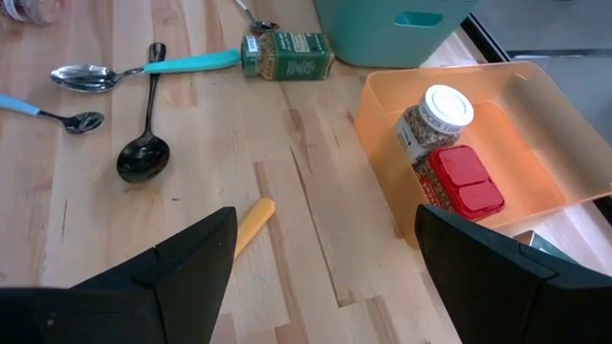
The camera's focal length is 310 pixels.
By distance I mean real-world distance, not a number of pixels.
From the spot at pixel [379, 64] to the spot at pixel [216, 267] it is 39.9 cm.
Between the spot at pixel [26, 63] and the spot at pixel [379, 64], the lens is nearest to the spot at pixel [26, 63].
From the lens, the spot at pixel [457, 241] is about 8.3 cm away.
Along the camera's viewing axis, the spot at pixel [216, 267] is 8.6 cm out.
The spot at pixel [26, 63] lies at a distance from the spot at pixel [270, 69] of about 26.0 cm.
Straight-line distance, the spot at pixel [80, 160] to the spot at pixel [566, 172]: 54.9 cm.
From where the picture was taken, the spot at pixel [566, 172] is about 38.8 cm away.
